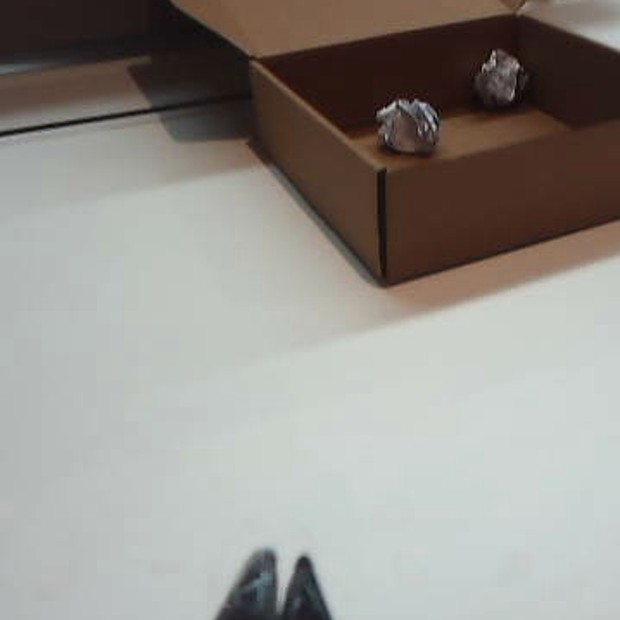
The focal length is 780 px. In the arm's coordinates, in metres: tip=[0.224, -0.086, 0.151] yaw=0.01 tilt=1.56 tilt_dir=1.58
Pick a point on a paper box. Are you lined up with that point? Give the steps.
Paper box: at (536, 192)
Where the gripper would land if lowered vertically: below the image
Gap right in the image ~ 0.091 m
Gap up in the image ~ 0.303 m
Image right, in the arm's axes = (cos(yaw), sin(yaw)) = (cos(0.01), sin(0.01)) = (1.000, 0.010)
Image up, in the arm's axes = (-sin(yaw), cos(yaw)) = (-0.010, 1.000)
Move = gap right * image right + gap up * image up = 0.091 * (1.000, 0.010) + 0.303 * (-0.010, 1.000) = (0.088, 0.304) m
Target = tip + move = (0.224, -0.086) + (0.088, 0.304) = (0.312, 0.218) m
Distance to move = sqrt(0.088**2 + 0.304**2) = 0.316 m
Lined up (within 0.02 m)? 0.316 >= 0.02, so no
